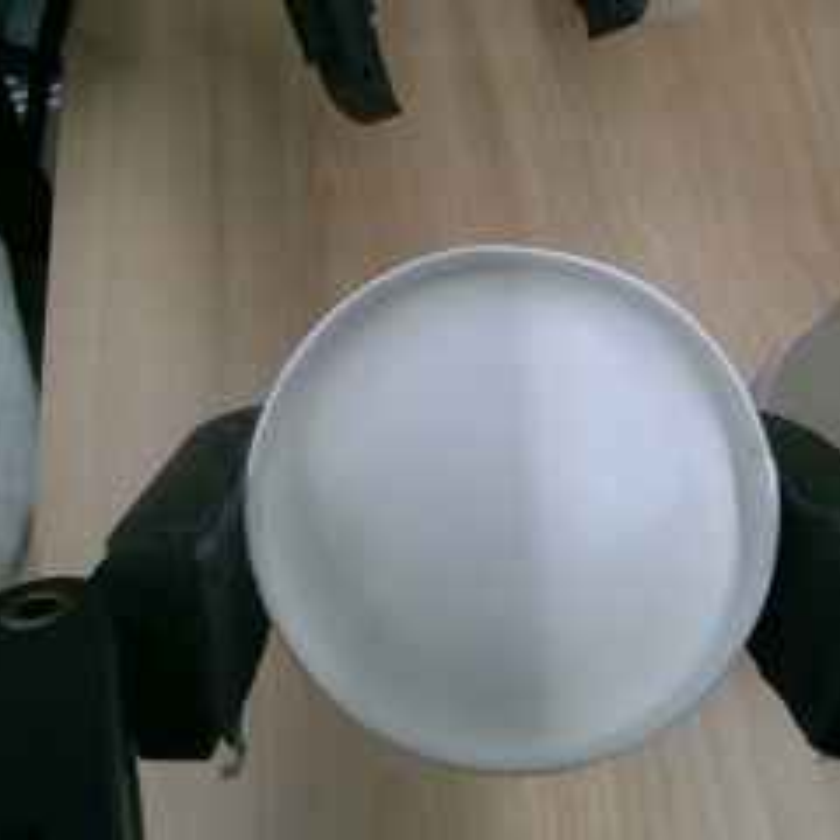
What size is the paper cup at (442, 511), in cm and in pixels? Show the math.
True size ~ 5.5 cm
Edges: (250, 511), (775, 511)
Size in pixels = 775 - 250 = 525 px
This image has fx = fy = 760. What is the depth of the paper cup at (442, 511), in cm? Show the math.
Depth = focal length * true size / size in pixels = 760 * 5.5 / 525 = 8.0 cm
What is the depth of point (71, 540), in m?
0.28
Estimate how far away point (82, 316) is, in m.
0.32
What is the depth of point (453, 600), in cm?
8.1
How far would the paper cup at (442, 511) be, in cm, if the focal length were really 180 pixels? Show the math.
Depth = focal length * true size / size in pixels = 180 * 5.5 / 525 = 1.9 cm
